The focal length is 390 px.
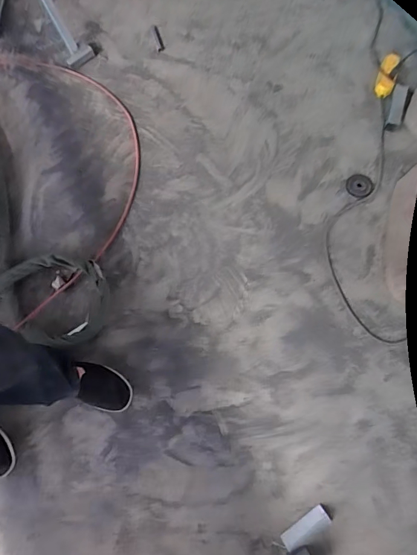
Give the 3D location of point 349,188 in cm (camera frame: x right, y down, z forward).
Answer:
(43.3, -27.4, 118.6)

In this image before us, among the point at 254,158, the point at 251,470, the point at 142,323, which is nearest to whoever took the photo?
the point at 251,470

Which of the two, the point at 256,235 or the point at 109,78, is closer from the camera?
the point at 256,235

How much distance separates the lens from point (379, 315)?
1.099 meters

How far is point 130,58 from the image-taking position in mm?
1364

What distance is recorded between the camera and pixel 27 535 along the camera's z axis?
3.300ft

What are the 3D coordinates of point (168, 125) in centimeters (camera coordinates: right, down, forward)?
(-13.2, -51.1, 128.9)

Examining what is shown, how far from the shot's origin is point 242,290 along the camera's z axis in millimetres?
1145

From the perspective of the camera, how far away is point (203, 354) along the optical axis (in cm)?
111.1

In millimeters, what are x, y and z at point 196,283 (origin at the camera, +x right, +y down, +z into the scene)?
(-36, 17, 1161)

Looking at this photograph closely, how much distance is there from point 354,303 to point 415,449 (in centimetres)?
40.5

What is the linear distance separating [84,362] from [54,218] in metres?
0.493

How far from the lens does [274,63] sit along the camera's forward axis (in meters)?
1.298

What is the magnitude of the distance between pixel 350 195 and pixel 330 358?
0.500 metres

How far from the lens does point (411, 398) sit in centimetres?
103.2

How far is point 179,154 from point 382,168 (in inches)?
25.47

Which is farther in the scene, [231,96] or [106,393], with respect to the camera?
[231,96]

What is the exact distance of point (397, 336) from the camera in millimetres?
1081

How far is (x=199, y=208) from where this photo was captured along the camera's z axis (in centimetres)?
123.1

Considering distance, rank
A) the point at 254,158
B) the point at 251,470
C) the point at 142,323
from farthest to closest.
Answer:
the point at 254,158
the point at 142,323
the point at 251,470

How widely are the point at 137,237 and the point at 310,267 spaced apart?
54.0cm

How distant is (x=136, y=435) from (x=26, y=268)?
0.591m

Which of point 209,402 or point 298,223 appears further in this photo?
point 298,223
